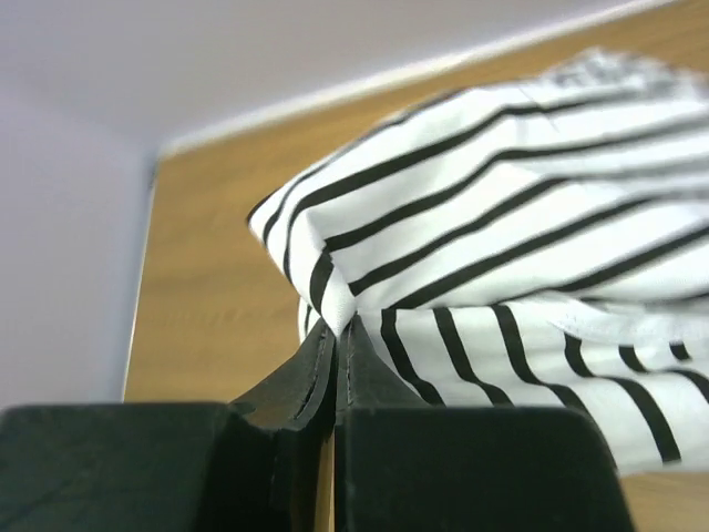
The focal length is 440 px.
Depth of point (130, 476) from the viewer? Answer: About 3.1 centimetres
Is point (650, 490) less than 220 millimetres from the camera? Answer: No
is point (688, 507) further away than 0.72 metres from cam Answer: No
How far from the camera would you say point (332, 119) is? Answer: About 62.5 centimetres
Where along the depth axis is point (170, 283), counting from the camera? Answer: About 72.2 centimetres
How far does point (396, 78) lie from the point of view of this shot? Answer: About 58.8 centimetres
